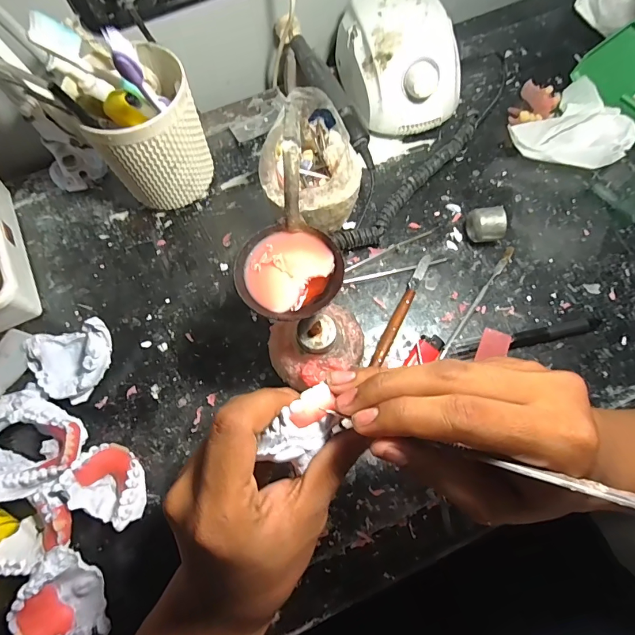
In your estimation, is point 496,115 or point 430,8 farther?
point 496,115

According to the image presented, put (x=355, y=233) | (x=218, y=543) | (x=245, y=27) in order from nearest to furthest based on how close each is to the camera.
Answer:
(x=218, y=543), (x=355, y=233), (x=245, y=27)

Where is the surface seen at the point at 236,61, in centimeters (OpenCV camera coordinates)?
(-9.0, -28.4, 43.8)

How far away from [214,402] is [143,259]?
0.160 metres

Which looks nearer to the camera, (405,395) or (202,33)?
(405,395)

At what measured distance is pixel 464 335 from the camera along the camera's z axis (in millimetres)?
350

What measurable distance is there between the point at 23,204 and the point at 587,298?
563 mm

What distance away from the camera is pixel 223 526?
0.168 m

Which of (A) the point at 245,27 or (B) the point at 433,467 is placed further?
(A) the point at 245,27

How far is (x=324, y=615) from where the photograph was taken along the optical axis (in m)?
0.286

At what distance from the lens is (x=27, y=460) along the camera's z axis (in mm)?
316

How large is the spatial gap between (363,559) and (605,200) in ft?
1.315

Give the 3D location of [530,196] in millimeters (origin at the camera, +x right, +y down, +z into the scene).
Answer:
(216, -122, 400)

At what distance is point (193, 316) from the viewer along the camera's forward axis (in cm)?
36.4

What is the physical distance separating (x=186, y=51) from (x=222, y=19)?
4.6 cm

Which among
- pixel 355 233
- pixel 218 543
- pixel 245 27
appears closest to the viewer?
pixel 218 543

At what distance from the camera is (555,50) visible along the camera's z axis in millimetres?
469

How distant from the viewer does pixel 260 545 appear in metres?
0.181

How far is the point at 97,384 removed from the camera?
340 mm

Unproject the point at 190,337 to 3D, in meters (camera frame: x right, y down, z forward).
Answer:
(-0.114, 0.018, 0.356)

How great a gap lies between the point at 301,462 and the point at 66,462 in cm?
20.1

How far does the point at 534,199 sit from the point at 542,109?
0.111m

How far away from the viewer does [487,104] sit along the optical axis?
1.440 feet
